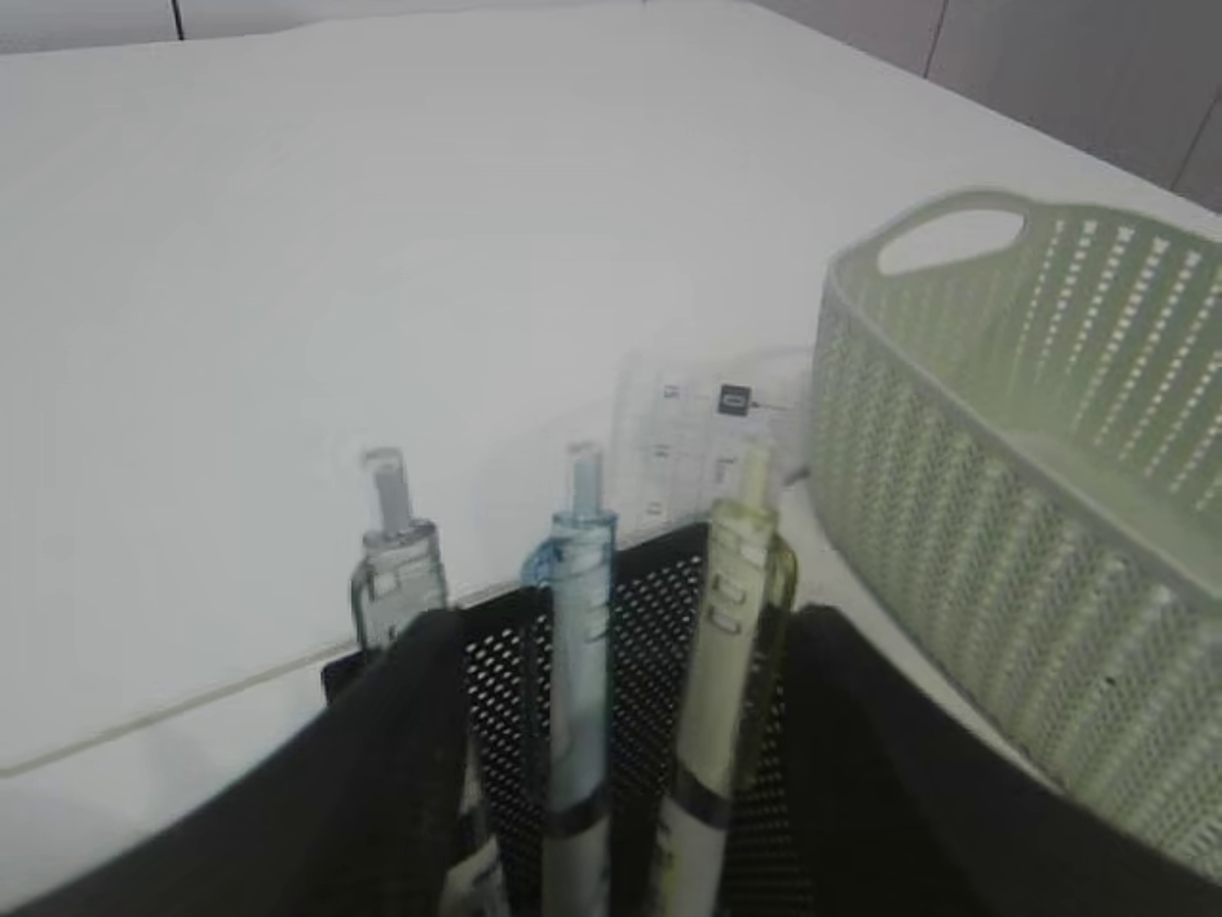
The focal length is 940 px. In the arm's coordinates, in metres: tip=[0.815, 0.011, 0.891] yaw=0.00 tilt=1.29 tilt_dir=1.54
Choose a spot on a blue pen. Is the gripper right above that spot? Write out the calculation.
Blue pen: at (579, 629)
Where the gripper would land: (587, 895)
Gap right in the picture ≈ -0.005 m
Gap up in the picture ≈ 0.025 m
Picture right, in the arm's axes = (cos(yaw), sin(yaw)) = (cos(0.00), sin(0.00)) = (1.000, 0.000)
Picture up, in the arm's axes = (-sin(yaw), cos(yaw)) = (0.000, 1.000)
Move = gap right × picture right + gap up × picture up = -0.005 × (1.000, 0.000) + 0.025 × (0.000, 1.000) = (-0.005, 0.025) m
New position = tip + move = (0.815, 0.011) + (-0.005, 0.025) = (0.810, 0.036) m
Length of the move = √((-0.005)² + 0.025²) = 0.025 m
Lined up (within 0.02 m)? 0.025 ≥ 0.02, so no
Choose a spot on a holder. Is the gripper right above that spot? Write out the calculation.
Holder: at (657, 610)
Where the gripper would land: (587, 895)
Gap right in the picture ≈ 0.010 m
Gap up in the picture ≈ 0.037 m
Picture right, in the arm's axes = (cos(yaw), sin(yaw)) = (cos(0.00), sin(0.00)) = (1.000, 0.000)
Picture up, in the arm's axes = (-sin(yaw), cos(yaw)) = (0.000, 1.000)
Move = gap right × picture right + gap up × picture up = 0.010 × (1.000, 0.000) + 0.037 × (0.000, 1.000) = (0.010, 0.037) m
New position = tip + move = (0.815, 0.011) + (0.010, 0.037) = (0.825, 0.048) m
Length of the move = √(0.010² + 0.037²) = 0.038 m
Lined up (within 0.02 m)? 0.038 ≥ 0.02, so no
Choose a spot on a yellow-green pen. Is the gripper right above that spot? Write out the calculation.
Yellow-green pen: at (739, 595)
Where the gripper would land: (587, 895)
Gap right in the picture ≈ 0.019 m
Gap up in the picture ≈ 0.025 m
Picture right, in the arm's axes = (cos(yaw), sin(yaw)) = (cos(0.00), sin(0.00)) = (1.000, 0.000)
Picture up, in the arm's axes = (-sin(yaw), cos(yaw)) = (0.000, 1.000)
Move = gap right × picture right + gap up × picture up = 0.019 × (1.000, 0.000) + 0.025 × (0.000, 1.000) = (0.019, 0.025) m
New position = tip + move = (0.815, 0.011) + (0.019, 0.025) = (0.834, 0.036) m
Length of the move = √(0.019² + 0.025²) = 0.031 m
Lined up (within 0.02 m)? 0.031 ≥ 0.02, so no
